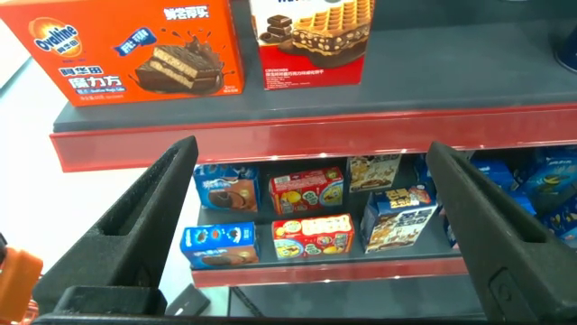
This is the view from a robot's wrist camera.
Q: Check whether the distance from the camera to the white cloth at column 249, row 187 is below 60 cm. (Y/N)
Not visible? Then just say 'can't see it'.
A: can't see it
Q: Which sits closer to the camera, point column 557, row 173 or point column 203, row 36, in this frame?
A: point column 203, row 36
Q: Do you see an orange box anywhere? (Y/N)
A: Y
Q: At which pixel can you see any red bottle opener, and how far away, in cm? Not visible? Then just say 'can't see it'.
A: can't see it
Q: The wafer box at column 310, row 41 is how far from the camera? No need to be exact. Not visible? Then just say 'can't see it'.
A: about 24 cm
